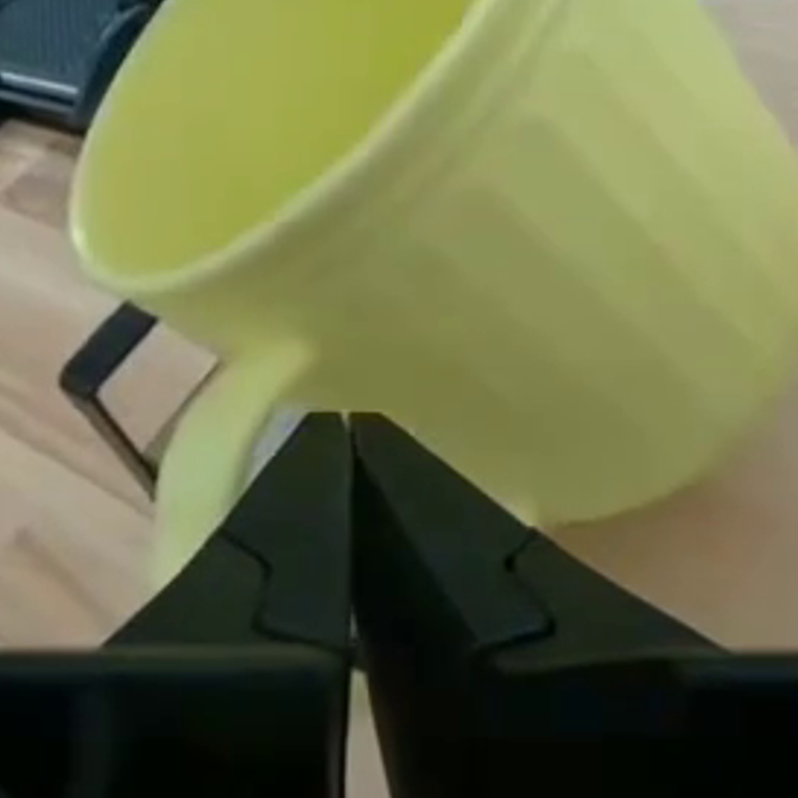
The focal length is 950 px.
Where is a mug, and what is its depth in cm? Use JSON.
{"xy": [445, 188], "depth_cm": 10.5}
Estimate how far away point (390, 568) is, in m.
0.082
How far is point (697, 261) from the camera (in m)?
0.129
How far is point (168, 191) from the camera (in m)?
0.150
